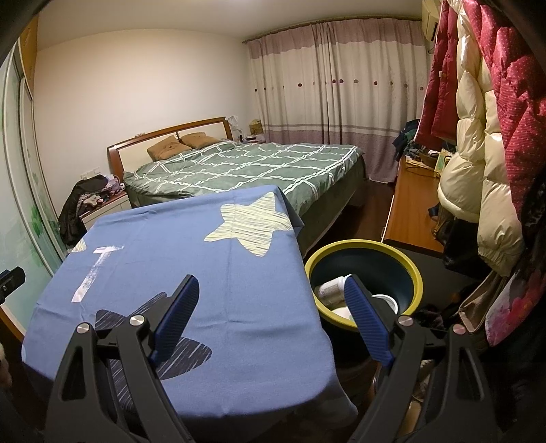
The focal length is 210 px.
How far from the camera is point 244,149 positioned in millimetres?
2416

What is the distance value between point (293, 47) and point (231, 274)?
351.9 centimetres

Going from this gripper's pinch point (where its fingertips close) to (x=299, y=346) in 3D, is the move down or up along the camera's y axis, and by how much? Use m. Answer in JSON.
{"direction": "down", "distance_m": 0.102}

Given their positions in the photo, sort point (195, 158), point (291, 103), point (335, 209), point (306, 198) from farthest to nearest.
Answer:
1. point (291, 103)
2. point (195, 158)
3. point (335, 209)
4. point (306, 198)

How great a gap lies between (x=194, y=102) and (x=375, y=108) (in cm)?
253.1

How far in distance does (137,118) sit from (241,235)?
2.563 metres

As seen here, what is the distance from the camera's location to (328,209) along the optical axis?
1.317m

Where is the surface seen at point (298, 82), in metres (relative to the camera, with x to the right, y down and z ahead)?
(0.422, -2.170, 2.688)

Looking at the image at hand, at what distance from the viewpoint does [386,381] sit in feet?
0.147

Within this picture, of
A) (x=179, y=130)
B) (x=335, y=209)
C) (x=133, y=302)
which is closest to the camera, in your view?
(x=133, y=302)

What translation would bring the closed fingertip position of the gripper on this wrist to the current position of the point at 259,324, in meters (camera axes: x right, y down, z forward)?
(-0.015, 0.088, 0.108)

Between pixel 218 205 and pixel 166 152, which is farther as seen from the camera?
pixel 166 152

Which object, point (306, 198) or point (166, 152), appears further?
point (166, 152)

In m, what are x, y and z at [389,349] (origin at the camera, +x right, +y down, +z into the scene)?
(0.046, 0.049, 0.061)

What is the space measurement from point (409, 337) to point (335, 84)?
3.206 metres

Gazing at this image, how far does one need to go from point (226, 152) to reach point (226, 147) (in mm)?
332

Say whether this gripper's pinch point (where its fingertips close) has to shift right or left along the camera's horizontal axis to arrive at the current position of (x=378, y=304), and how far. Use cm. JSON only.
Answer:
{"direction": "right", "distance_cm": 5.1}

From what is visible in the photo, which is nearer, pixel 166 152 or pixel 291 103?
pixel 166 152

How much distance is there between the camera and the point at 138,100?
1.868m

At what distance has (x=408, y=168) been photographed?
4.361ft

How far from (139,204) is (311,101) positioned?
8.847ft

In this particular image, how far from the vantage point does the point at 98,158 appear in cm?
170.0

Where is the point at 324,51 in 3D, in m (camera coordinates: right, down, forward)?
(0.770, -2.494, 2.192)

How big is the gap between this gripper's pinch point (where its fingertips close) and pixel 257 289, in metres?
0.172

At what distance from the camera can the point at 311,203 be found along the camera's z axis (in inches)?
42.46

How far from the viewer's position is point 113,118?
169.2cm

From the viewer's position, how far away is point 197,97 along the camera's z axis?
252.2cm
